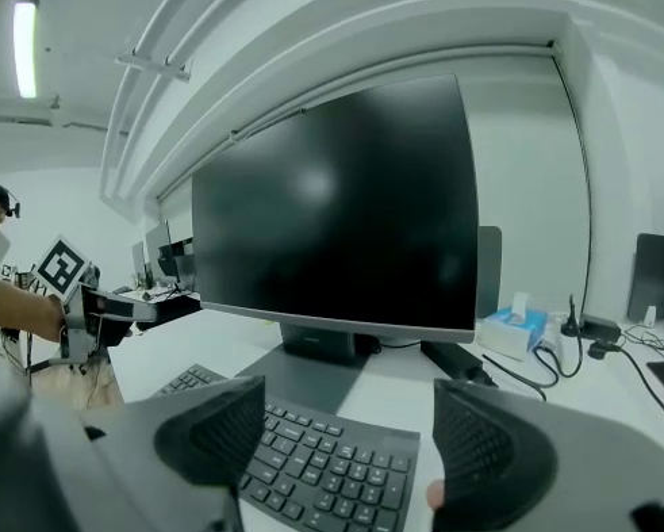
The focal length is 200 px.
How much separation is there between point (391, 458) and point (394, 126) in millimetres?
374

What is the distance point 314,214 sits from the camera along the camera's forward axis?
27.3cm

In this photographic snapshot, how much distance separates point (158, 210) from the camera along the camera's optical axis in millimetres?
2219

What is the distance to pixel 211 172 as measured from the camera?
38.2 cm

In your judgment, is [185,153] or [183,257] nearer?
[183,257]

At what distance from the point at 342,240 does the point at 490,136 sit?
0.79m

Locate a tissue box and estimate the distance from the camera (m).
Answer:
[511,330], 0.290 m

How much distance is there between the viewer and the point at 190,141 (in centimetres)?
120.7

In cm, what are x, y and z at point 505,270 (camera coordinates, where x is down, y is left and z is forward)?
(0.7, -63.1, 60.5)

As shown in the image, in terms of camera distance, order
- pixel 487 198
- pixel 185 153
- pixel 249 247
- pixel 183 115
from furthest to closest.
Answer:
pixel 185 153, pixel 183 115, pixel 487 198, pixel 249 247

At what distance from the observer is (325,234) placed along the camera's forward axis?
0.27 metres

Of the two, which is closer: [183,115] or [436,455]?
[436,455]

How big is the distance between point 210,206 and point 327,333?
13.86 inches

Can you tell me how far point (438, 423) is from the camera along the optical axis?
6.8 centimetres

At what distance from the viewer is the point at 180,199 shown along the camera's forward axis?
6.011ft

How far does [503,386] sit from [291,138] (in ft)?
1.65

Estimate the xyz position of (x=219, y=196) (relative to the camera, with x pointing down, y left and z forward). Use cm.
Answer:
(-13.8, 22.2, 37.1)

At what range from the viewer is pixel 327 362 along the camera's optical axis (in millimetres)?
368
